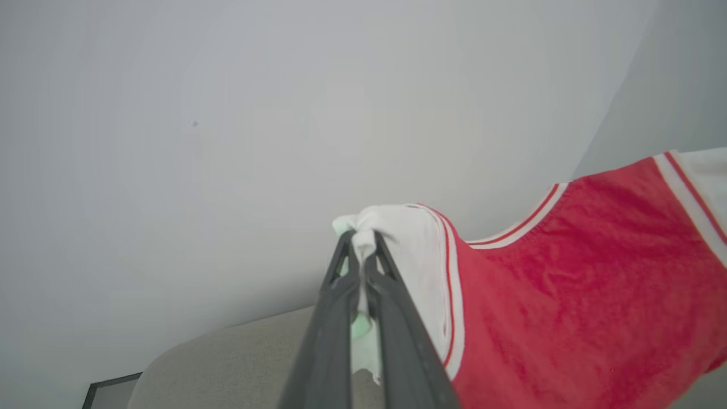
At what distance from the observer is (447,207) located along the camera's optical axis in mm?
609

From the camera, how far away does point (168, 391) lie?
1.263 feet

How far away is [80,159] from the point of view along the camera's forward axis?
36.8 centimetres

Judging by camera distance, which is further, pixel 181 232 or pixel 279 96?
pixel 181 232

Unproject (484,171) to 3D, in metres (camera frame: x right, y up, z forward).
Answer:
(0.254, 0.053, 0.572)

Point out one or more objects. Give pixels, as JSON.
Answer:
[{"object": "bunched white sleeve", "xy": [398, 226]}]

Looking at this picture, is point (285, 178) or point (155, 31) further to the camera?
point (285, 178)

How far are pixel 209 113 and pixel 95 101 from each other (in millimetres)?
132

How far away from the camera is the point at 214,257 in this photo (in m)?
0.530

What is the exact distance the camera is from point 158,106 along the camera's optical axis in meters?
0.350

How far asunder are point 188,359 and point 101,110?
37.6 cm

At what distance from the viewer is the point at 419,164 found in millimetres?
513

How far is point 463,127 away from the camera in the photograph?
0.489m

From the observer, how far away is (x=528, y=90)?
48.0cm

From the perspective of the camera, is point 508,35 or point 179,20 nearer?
point 179,20

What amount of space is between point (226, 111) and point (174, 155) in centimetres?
10.4

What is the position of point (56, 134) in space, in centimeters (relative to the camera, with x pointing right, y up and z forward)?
(-39.6, 8.2, 34.1)

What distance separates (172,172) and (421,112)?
0.394 m
